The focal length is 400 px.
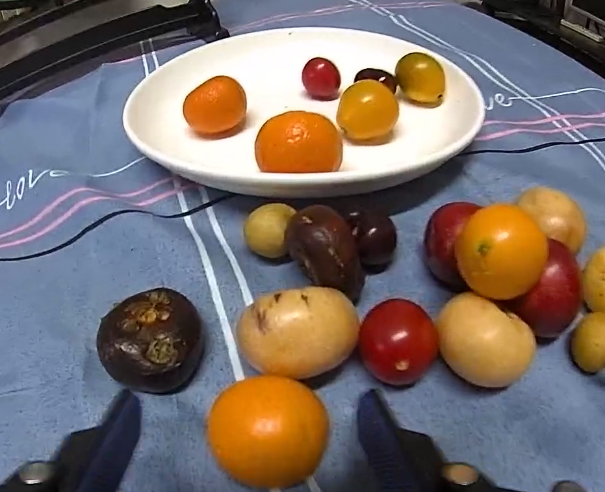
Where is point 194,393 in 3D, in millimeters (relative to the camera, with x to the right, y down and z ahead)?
(-42, 58, 146)

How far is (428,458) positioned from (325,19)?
1.679 ft

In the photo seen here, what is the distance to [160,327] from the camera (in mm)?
143

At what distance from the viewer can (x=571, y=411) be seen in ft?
0.425

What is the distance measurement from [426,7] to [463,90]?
34.0 cm

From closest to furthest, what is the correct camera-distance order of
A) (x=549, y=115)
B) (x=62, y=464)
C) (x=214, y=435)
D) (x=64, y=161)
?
(x=62, y=464) < (x=214, y=435) < (x=64, y=161) < (x=549, y=115)

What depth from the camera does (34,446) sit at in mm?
122

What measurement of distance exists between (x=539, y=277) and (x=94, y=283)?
203mm

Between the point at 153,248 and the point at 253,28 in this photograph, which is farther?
the point at 253,28

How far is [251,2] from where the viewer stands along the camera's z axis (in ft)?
1.818

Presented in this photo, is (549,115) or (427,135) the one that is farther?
(549,115)

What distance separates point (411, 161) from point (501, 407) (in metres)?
0.119

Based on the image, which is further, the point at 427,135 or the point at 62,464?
the point at 427,135

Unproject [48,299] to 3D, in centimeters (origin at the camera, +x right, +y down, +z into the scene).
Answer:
(-13.2, 2.6, 17.7)

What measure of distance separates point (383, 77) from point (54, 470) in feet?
0.974

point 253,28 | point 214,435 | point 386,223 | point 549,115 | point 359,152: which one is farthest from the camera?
point 253,28

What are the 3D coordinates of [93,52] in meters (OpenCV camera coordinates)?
(-0.250, -0.252, 0.411)

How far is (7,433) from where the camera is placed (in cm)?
12.5

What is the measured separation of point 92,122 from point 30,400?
0.849 feet

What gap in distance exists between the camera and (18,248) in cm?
20.5

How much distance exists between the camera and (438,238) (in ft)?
0.534

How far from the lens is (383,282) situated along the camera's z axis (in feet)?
0.605

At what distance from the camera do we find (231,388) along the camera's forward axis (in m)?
0.120
